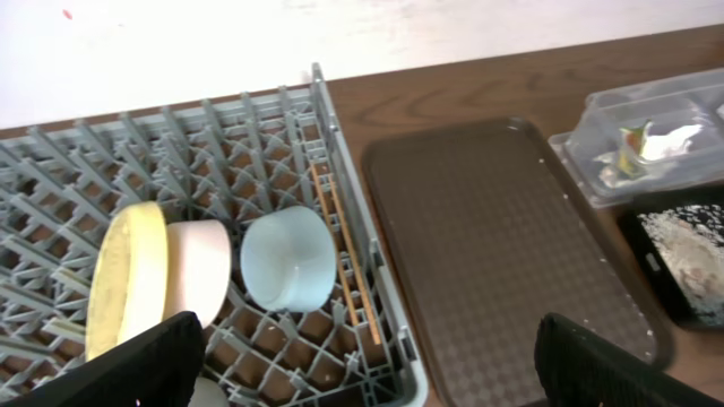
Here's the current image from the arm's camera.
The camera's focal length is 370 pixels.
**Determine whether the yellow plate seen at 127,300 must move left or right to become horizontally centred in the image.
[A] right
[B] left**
[A] right

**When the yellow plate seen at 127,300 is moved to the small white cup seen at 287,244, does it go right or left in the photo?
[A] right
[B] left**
[A] right

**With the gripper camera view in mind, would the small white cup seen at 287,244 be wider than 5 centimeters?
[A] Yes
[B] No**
[A] Yes

